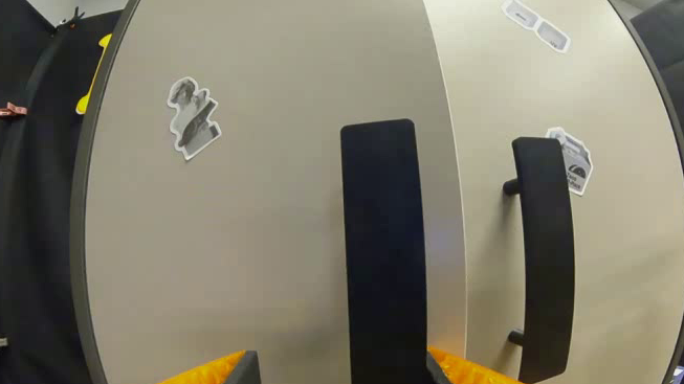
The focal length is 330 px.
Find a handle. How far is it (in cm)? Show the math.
Position in the image: (382, 183)
Opposite edges: (346, 275), (425, 271)
Size in the image = √((425 - 346)² + (275 - 271)²) = 79 px
Physical size ≈ 2.8 cm
Distance from the camera = focal length × physical size / size in the image = 330 × 2.8 / 79 = 11.7 cm
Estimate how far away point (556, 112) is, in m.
0.194
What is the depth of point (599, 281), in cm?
17.0
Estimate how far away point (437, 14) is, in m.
0.220
